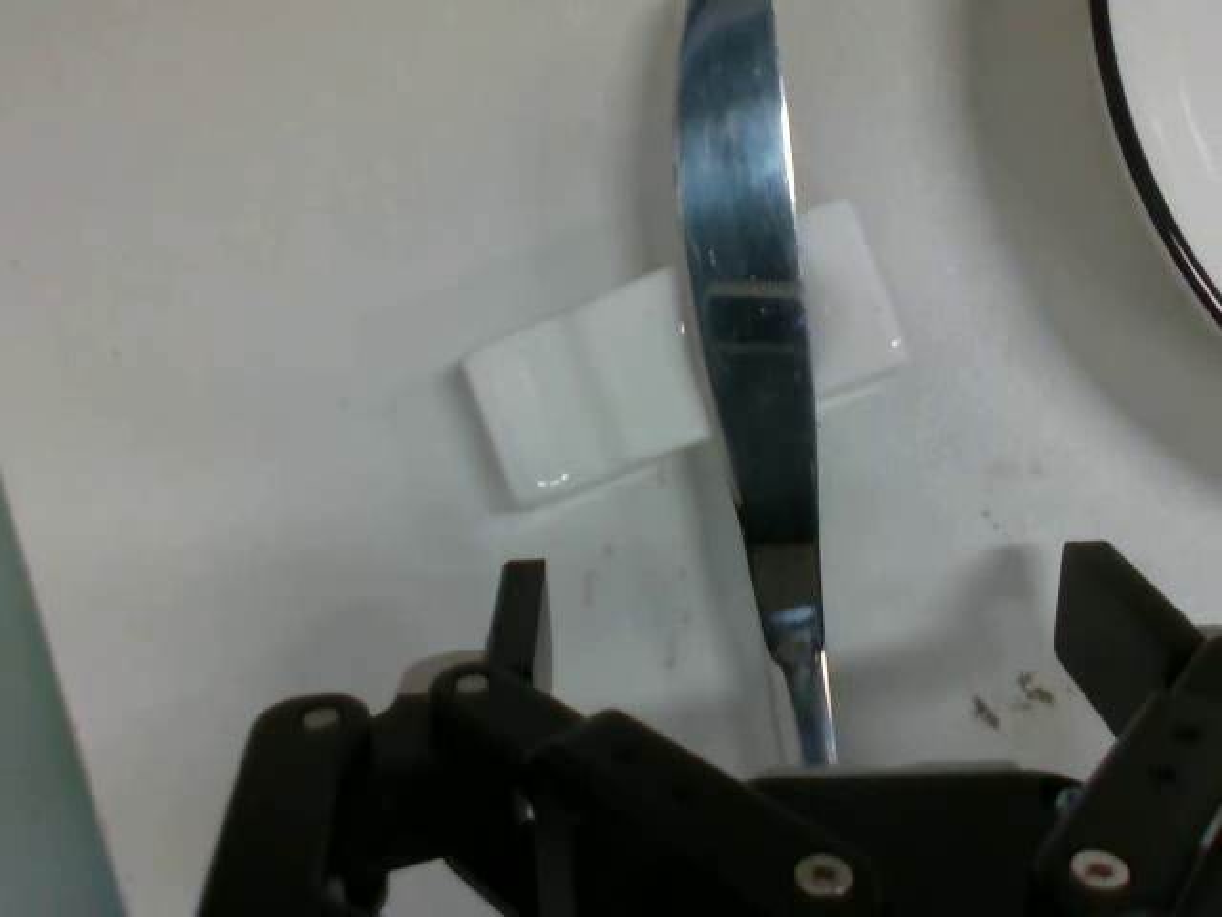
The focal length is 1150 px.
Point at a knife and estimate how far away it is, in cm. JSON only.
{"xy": [732, 123], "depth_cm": 19.6}
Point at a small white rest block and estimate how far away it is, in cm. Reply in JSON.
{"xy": [587, 396], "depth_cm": 20.6}
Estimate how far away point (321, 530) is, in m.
0.224
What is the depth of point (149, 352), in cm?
22.8
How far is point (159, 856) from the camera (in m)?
0.229
